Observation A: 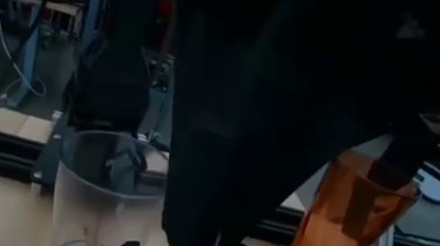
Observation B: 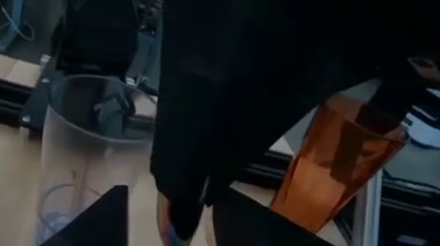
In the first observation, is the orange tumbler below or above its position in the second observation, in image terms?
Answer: below
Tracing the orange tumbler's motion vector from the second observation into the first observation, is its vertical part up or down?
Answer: down
